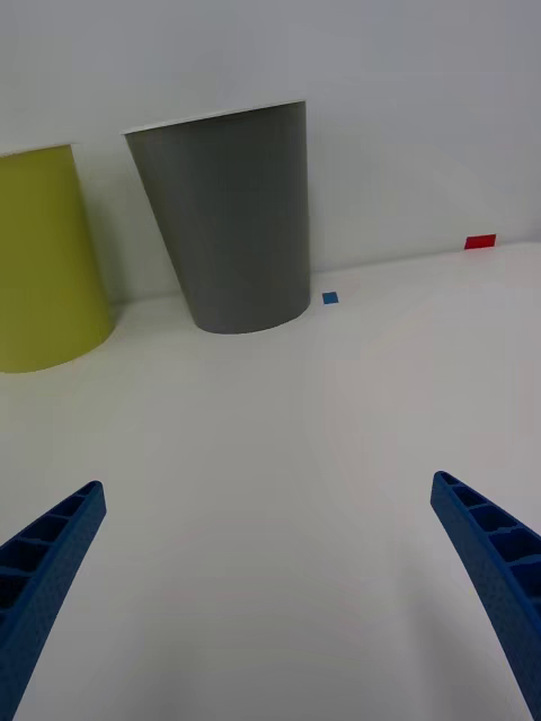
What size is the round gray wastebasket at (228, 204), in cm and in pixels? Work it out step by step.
True size ≈ 22.8 cm
Edges: (214, 116), (250, 331)
Apparent size = √((250 - 214)² + (331 - 116)²) = 218 px
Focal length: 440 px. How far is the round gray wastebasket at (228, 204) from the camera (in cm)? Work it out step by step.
Depth = focal length · true size / apparent size = 440 · 22.8 / 218 = 46.0 cm
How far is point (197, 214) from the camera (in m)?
0.452
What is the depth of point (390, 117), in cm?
56.6
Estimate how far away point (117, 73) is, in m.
0.527
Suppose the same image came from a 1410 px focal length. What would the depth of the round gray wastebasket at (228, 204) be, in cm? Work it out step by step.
Depth = focal length · true size / apparent size = 1410 · 22.8 / 218 = 147.5 cm
